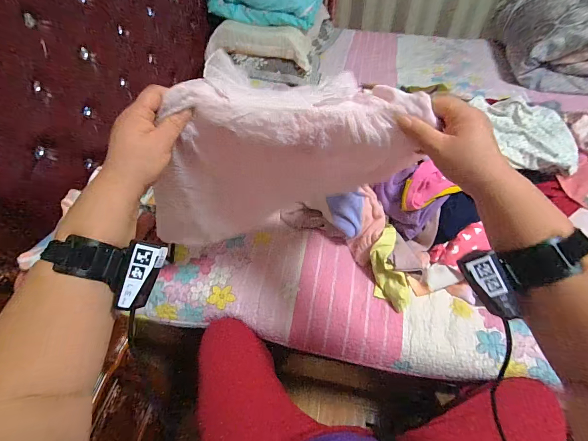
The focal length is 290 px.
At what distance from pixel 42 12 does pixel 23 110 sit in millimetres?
234

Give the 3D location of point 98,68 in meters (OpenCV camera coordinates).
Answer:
(-0.558, -0.436, 0.829)

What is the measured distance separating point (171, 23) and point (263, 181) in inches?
31.61

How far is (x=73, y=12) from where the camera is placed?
0.74 meters

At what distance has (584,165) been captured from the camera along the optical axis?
2.650ft

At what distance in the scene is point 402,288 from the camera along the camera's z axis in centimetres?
63.4

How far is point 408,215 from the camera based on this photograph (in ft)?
2.21

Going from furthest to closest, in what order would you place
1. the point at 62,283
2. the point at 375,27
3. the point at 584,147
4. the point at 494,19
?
the point at 375,27 > the point at 494,19 > the point at 584,147 > the point at 62,283

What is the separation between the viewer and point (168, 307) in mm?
689

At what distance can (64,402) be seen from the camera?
0.25 m

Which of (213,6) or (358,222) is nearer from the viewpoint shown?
(358,222)

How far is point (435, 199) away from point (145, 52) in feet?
3.43

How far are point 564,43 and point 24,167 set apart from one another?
174.9 cm

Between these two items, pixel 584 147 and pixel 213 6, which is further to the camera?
pixel 213 6

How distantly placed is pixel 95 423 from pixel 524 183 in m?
0.75

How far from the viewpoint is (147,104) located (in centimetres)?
31.7

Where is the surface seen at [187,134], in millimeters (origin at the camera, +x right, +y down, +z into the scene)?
(-129, -105, 354)

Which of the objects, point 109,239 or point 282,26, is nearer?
point 109,239

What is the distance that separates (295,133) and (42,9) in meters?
0.78

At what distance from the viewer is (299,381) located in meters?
0.99

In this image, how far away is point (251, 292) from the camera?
67.4cm

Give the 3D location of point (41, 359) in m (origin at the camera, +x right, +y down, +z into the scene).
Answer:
(-0.214, 0.118, 0.252)

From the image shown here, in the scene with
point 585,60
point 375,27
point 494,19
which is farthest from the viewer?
point 375,27
